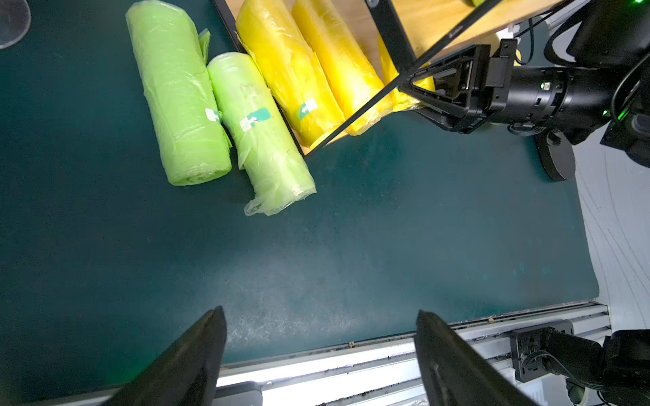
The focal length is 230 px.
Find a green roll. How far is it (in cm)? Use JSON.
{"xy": [195, 145], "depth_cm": 17.9}
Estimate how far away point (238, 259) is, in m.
0.23
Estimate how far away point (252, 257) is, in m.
0.23
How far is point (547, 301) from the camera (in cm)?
43.5
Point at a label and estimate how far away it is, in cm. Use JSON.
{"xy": [258, 116], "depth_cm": 20.3}
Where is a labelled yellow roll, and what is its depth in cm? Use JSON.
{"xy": [403, 102], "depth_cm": 26.8}
